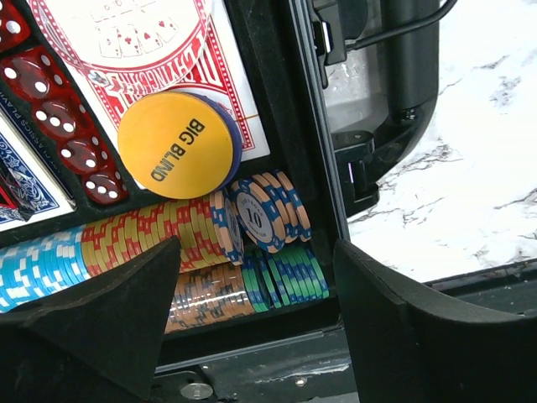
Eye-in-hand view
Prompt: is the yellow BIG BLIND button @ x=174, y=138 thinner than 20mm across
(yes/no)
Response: no

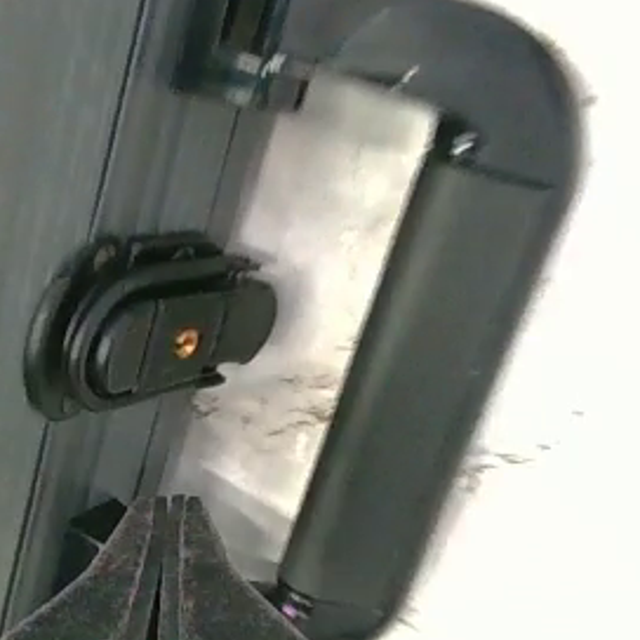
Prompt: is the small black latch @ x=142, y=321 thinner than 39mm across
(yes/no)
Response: yes

